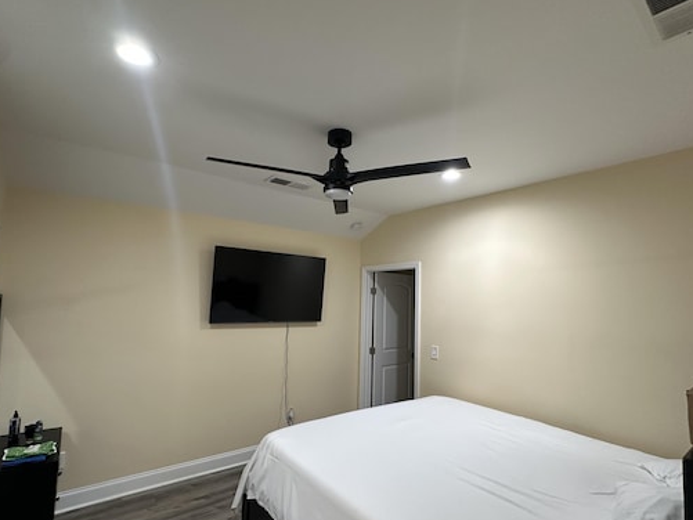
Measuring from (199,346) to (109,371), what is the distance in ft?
2.46

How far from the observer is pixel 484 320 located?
3296mm

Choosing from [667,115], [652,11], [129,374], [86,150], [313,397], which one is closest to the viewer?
[652,11]

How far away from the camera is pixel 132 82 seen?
5.62 ft

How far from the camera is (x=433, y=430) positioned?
2433mm

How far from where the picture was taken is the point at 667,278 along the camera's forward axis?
2.37 metres

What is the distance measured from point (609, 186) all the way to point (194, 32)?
2804 mm

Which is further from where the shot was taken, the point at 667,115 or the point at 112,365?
the point at 112,365

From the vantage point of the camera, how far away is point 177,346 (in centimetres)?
325

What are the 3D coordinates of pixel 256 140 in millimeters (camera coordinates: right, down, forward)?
(-589, -771, 2332)

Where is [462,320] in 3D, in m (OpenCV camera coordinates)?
(1.11, 0.59, 3.47)

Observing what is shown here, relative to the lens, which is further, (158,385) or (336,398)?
(336,398)

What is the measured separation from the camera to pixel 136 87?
5.77ft

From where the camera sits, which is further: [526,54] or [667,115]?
[667,115]

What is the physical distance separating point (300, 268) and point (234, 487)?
2.18m

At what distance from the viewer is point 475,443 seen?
7.38ft

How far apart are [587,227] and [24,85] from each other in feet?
11.8

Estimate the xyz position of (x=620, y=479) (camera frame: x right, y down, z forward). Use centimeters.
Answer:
(140, 113, 183)

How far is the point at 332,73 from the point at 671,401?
110 inches

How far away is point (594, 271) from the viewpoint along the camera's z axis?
268 cm

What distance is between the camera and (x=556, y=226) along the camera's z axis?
2.92 m

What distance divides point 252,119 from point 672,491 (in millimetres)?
2485

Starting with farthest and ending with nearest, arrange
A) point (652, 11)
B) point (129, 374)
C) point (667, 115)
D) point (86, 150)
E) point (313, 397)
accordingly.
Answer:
point (313, 397)
point (129, 374)
point (86, 150)
point (667, 115)
point (652, 11)
